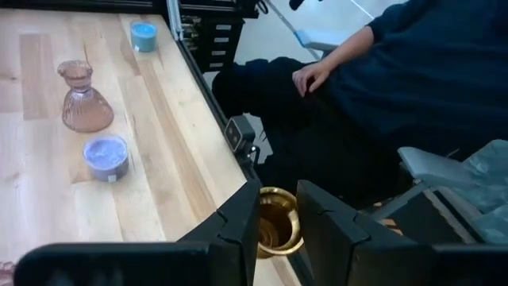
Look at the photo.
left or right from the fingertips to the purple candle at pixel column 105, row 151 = left
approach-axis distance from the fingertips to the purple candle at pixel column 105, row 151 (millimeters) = 208
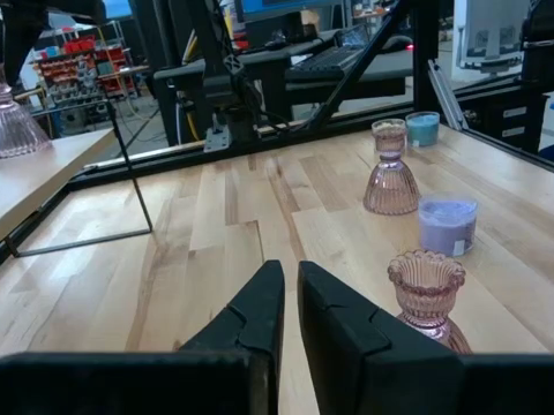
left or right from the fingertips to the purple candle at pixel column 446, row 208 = right
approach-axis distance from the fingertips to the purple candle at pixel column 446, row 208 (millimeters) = 224
